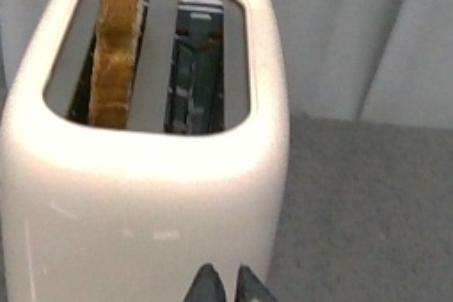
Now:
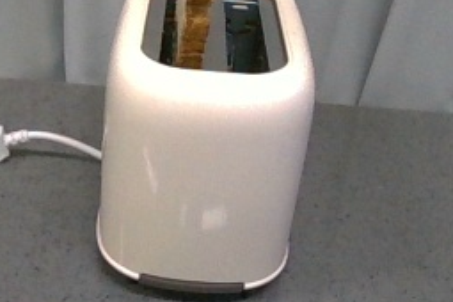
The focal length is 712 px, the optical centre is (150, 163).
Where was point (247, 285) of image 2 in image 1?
out of view
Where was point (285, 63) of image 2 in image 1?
[246, 113]
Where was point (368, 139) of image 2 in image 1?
[368, 167]
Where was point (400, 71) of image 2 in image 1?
[410, 83]
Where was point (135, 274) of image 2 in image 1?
out of view
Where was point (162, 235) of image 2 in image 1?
out of view
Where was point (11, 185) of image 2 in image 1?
out of view
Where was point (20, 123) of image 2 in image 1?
out of view
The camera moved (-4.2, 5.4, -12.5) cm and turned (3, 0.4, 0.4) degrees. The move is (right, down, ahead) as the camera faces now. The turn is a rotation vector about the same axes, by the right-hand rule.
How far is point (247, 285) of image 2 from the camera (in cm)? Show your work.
In image 1: out of view, so can't triangulate
Estimated depth ≈ 47.4 cm
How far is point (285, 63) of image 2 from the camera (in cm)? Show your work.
In image 1: (246, 113)
Lens distortion: small
Without the rotation = (246, 113) rotated by (-3, -0.4, -0.4) degrees = (241, 150)
Parallax in y = 150 - 63 = 87 px
Pixels from centre = 150 - 163 = -13 px
Depth = (focal length * move down - pixels from centre * move ahead) / parallax = (712 * 5.4 - (-13) * (-12.5)) / 87 = (3844.8 - 162.5) / 87 = 3682.3 / 87 = 42.3 cm
